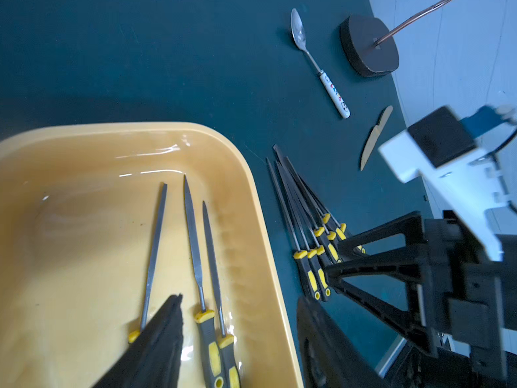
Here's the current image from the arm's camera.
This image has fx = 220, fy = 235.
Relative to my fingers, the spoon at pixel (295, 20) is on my right.
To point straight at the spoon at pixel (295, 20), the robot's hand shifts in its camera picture up.
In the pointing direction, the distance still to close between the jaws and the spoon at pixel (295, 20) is 13.7 inches.
